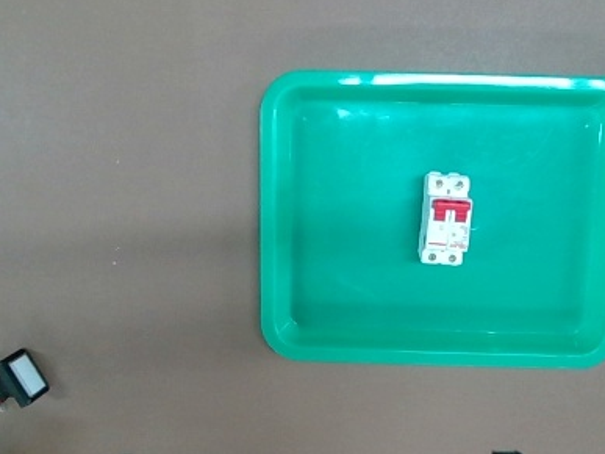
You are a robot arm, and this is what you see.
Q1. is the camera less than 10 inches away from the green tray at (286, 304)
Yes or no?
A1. No.

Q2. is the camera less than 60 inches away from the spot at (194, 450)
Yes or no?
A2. Yes.

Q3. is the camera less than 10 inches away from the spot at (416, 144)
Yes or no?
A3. No.

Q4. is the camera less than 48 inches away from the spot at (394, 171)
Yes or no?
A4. Yes.

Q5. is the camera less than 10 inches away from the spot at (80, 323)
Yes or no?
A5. No.

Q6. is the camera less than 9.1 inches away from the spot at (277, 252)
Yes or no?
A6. No.

